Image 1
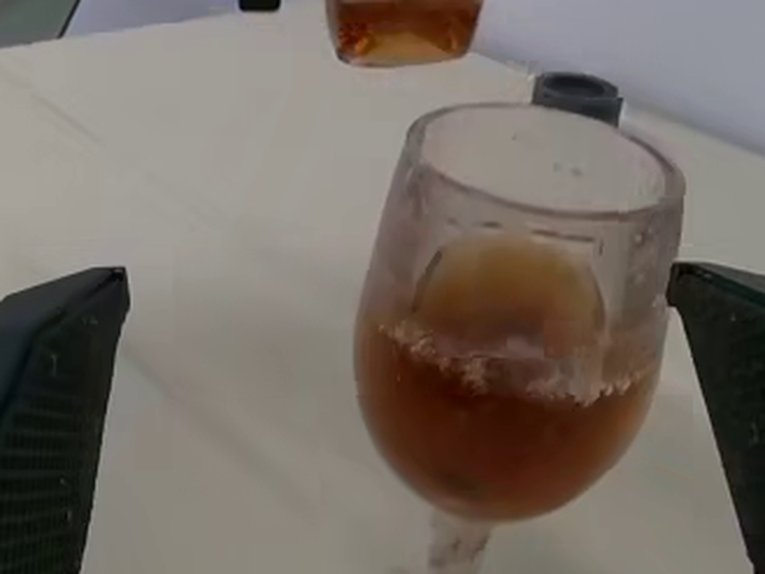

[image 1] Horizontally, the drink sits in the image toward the right.
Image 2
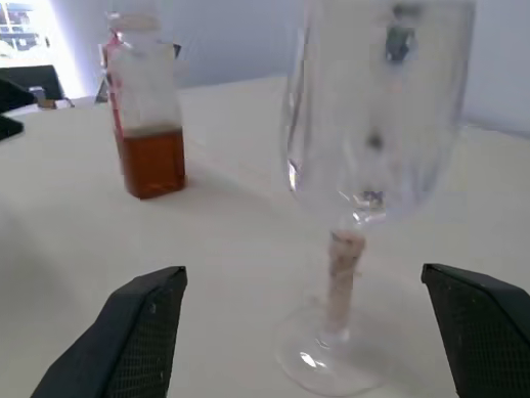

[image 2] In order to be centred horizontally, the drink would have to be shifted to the right.
